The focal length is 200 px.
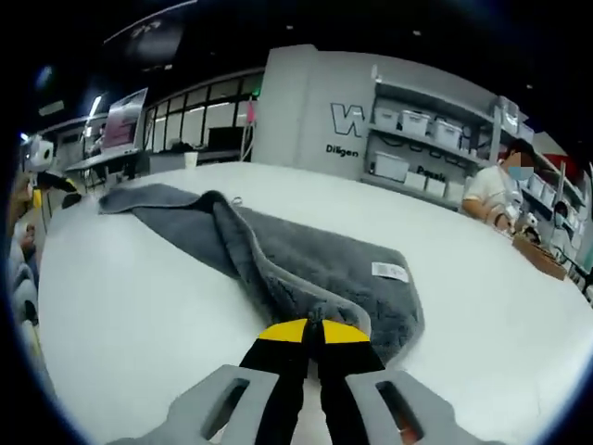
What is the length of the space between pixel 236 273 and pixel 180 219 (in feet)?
0.574

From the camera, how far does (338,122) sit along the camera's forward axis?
2.402 m

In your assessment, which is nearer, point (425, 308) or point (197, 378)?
point (197, 378)

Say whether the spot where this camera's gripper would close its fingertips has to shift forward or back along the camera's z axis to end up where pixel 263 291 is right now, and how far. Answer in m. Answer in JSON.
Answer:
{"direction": "forward", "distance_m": 0.043}

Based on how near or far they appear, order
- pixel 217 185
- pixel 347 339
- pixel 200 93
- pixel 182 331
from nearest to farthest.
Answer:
pixel 347 339 < pixel 182 331 < pixel 217 185 < pixel 200 93

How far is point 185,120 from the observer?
3826 mm

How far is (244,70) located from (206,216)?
4166mm

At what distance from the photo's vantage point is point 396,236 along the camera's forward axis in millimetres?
380

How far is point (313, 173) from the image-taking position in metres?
0.986

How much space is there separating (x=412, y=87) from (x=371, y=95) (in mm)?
792

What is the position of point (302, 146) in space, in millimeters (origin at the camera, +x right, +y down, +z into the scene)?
(-73, -1220, 2650)

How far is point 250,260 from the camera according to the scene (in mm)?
200

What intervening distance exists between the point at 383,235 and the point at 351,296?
23.5cm

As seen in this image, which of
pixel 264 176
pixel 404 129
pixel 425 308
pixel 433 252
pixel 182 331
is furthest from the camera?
pixel 404 129

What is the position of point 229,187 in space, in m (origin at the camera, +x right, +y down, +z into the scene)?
(-0.239, -0.131, 0.558)

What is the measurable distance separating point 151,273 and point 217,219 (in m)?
0.129

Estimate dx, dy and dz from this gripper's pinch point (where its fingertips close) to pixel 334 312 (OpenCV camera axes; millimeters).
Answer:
(9, 5, 6)

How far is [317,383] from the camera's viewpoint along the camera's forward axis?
107mm

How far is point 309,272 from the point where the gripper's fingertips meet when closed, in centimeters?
8.5

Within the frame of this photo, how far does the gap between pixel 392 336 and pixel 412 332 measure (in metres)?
0.020

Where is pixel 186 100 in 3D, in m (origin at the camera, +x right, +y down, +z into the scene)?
(-3.210, -3.454, 3.608)

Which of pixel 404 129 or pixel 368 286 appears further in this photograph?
pixel 404 129

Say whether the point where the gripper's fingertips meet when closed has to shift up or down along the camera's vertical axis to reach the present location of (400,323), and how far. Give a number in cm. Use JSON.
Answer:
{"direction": "down", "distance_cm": 2.5}

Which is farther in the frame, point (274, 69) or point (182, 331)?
point (274, 69)

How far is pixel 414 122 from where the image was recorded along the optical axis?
5.128ft

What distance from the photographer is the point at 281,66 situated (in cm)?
216.3

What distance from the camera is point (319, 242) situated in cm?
28.5
